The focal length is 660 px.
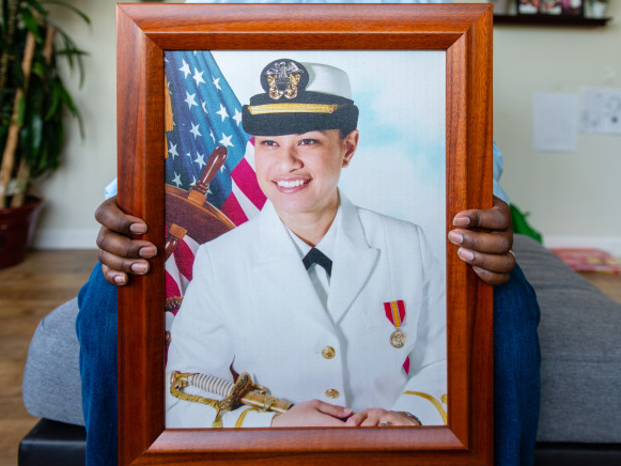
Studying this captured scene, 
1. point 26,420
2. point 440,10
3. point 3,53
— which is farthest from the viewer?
point 3,53

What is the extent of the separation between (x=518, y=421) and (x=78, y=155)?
3.54 m

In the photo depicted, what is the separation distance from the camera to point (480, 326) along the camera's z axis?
0.78 m

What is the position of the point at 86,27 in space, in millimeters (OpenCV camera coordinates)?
(-1270, -1167, 3813)

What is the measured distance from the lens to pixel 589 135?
3.69 meters

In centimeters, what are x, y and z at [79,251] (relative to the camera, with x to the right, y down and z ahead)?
(-133, 11, 386)

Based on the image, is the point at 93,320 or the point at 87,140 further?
the point at 87,140

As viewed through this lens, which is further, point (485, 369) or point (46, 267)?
point (46, 267)

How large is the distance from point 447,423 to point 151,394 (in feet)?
1.16

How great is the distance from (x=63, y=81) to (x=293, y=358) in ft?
11.4

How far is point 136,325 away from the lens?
0.78 m

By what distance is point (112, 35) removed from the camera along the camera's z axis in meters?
3.80

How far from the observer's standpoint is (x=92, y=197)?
155 inches

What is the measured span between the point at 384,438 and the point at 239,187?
344mm

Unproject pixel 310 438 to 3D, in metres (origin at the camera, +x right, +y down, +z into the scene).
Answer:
(0.00, 0.24, 0.78)

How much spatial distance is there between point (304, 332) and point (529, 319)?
1.03 ft

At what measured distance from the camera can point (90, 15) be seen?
3.82m

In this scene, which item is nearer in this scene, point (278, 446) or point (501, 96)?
point (278, 446)

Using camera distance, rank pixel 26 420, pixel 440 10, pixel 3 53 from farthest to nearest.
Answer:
pixel 3 53 → pixel 26 420 → pixel 440 10

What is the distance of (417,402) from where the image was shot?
78cm

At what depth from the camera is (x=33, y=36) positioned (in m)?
3.41

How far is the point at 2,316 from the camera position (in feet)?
8.51

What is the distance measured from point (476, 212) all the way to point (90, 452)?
0.58 metres
